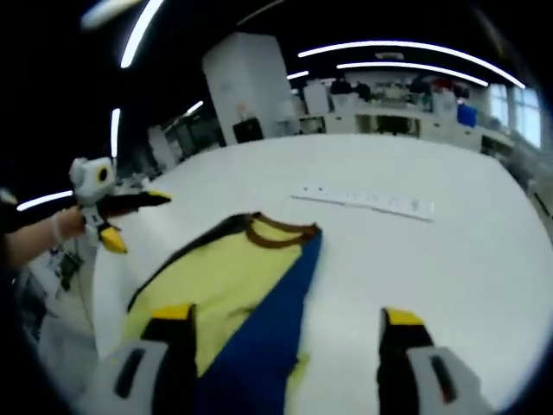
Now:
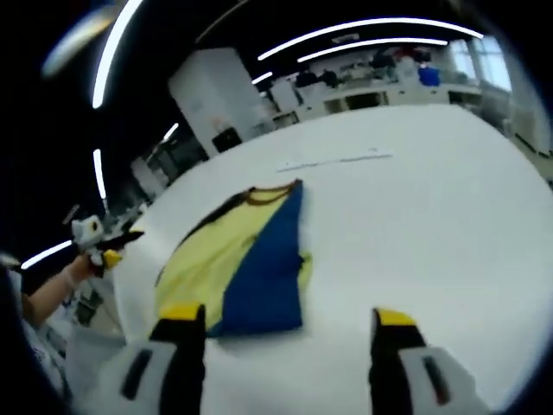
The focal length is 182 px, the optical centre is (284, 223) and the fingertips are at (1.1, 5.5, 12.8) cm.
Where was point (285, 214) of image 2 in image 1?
[293, 285]
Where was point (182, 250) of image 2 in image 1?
[162, 279]
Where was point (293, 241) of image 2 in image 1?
[296, 326]
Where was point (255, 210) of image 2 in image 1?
[255, 251]
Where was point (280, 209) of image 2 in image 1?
[288, 271]
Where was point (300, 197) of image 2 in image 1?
[315, 259]
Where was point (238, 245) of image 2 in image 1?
[225, 308]
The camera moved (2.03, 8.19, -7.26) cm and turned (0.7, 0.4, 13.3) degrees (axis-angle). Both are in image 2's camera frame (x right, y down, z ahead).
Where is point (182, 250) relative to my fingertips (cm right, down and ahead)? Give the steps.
Same point in image 1: (162, 279)
Lens distortion: too large to triangulate
Depth by eye ~ 29.6 cm
Right of the camera ~ -18.8 cm
Down from the camera ~ 5.0 cm
From the fingertips = (right, down, depth) - fingertips = (-18.8, 5.0, 29.6) - (1.1, 5.5, 12.8) = (-19.9, -0.5, 16.8) cm
Would the fingertips close on that exact spot? no
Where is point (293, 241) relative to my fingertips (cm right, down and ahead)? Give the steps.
Same point in image 1: (296, 326)
Lens distortion: too large to triangulate
Depth by eye ~ 22.0 cm
Right of the camera = (x - centre x) * depth / focal length = (293 - 284) * 22.0 / 182 = 1.1 cm
Down from the camera = (y - centre y) * depth / focal length = (241 - 223) * 22.0 / 182 = 2.2 cm
From the fingertips = (right, down, depth) - fingertips = (1.1, 2.2, 22.0) - (1.1, 5.5, 12.8) = (0.0, -3.3, 9.2) cm
Would the fingertips close on that exact spot? no
